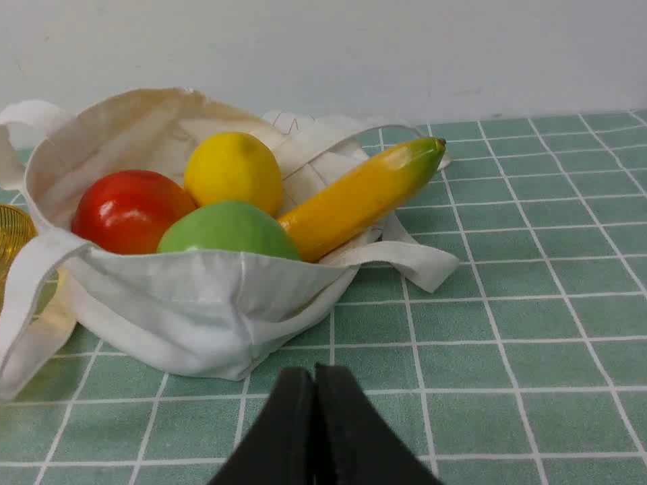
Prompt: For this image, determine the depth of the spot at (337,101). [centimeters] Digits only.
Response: 57

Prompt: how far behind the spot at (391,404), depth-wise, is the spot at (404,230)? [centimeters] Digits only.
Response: 11

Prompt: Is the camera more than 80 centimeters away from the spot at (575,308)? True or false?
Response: false

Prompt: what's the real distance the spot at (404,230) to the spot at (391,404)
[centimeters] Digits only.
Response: 15

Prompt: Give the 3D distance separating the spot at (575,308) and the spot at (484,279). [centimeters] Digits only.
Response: 5

